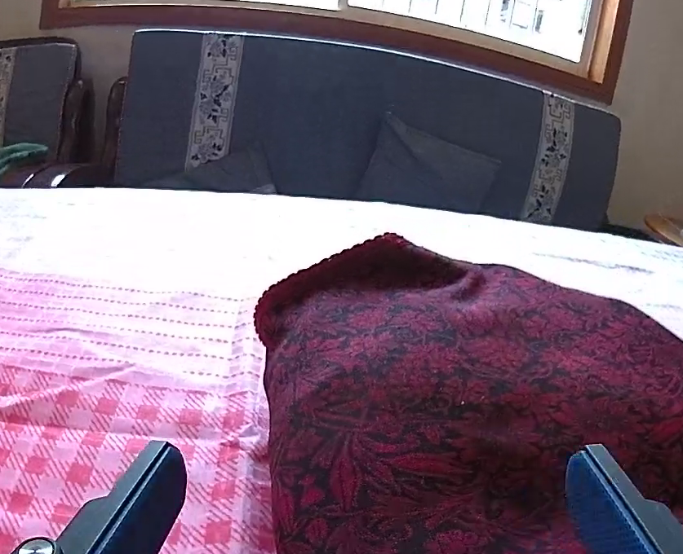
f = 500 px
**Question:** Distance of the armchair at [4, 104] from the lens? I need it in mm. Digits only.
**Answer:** 1225

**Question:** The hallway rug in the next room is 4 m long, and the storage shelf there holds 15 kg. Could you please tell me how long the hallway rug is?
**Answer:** The hallway rug is 4 m long.

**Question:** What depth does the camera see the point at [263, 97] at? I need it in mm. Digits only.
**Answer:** 1361

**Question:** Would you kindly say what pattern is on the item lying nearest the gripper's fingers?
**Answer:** Flowers and leaves

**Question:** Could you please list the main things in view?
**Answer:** Dark red cloth item, tablecloth, sofa, cushions, armchair, window

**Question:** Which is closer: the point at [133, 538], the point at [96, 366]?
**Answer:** point at [133, 538]

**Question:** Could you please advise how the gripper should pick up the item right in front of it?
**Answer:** Gently pinch a raised fold of the fabric and lift slowly, without catching the cover beneath it.

